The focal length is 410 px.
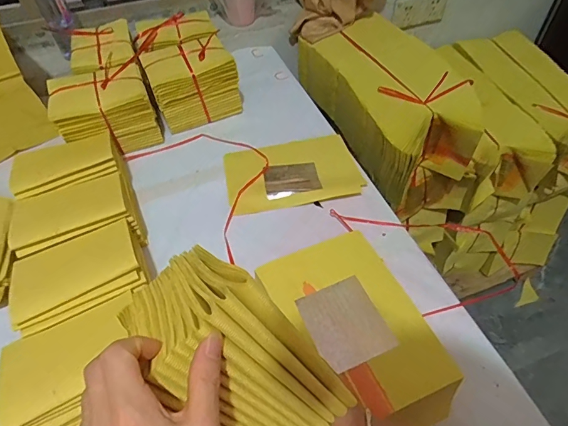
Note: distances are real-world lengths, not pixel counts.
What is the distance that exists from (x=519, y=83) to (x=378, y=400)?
1.115 metres

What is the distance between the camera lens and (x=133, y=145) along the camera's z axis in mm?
804

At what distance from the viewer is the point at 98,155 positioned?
2.240 ft

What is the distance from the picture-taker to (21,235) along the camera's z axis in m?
0.572

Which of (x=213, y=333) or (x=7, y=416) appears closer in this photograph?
(x=213, y=333)

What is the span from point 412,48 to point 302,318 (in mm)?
737

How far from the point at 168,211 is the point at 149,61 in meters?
0.311

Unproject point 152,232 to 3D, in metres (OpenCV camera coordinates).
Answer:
(-0.230, 0.035, 0.711)

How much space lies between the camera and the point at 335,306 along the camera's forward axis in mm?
507

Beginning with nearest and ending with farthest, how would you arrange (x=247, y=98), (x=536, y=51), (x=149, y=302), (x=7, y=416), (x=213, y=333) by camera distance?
1. (x=213, y=333)
2. (x=149, y=302)
3. (x=7, y=416)
4. (x=247, y=98)
5. (x=536, y=51)

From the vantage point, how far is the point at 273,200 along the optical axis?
2.363 feet

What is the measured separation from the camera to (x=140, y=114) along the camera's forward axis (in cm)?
75.9

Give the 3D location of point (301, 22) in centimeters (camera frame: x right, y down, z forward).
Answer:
(4.6, -48.6, 103.7)

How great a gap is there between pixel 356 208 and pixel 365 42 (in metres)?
0.542

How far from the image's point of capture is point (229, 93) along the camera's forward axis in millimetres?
828

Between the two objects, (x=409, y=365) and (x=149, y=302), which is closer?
(x=149, y=302)

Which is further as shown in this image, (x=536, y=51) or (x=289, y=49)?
(x=536, y=51)

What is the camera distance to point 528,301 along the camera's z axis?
158.7 cm

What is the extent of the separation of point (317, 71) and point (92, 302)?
806 mm

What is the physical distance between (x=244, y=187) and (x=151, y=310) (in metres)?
0.427

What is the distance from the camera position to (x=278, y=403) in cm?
31.1

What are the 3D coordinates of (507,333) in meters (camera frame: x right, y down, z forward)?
(0.826, 0.446, 1.502)

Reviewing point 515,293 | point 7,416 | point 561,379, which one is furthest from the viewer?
point 515,293
